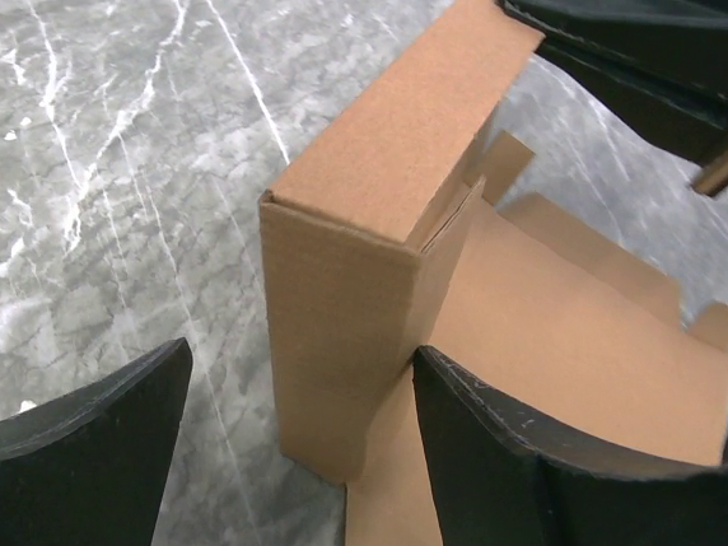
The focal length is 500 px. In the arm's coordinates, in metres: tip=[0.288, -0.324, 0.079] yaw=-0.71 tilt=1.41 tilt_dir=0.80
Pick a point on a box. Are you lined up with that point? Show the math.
Box: at (390, 251)
Where the gripper would land, going straight down: (299, 355)
Error right in the picture ≈ -0.003 m
Error up in the picture ≈ -0.005 m (measured parallel to the ground, though from here the point appears above the landing spot)
Picture right, in the arm's axes = (cos(yaw), sin(yaw)) = (cos(-0.71), sin(-0.71)) = (0.758, -0.652)
Picture up, in the arm's axes = (-sin(yaw), cos(yaw)) = (0.652, 0.758)
Move = error right × picture right + error up × picture up = -0.003 × (0.758, -0.652) + (-0.005) × (0.652, 0.758) = (-0.006, -0.002) m
Target = tip + move = (0.288, -0.324) + (-0.006, -0.002) = (0.282, -0.326) m
Length of the move = √((-0.006)² + (-0.002)²) = 0.006 m
Lined up (within 0.02 m)? 0.006 < 0.02, so yes
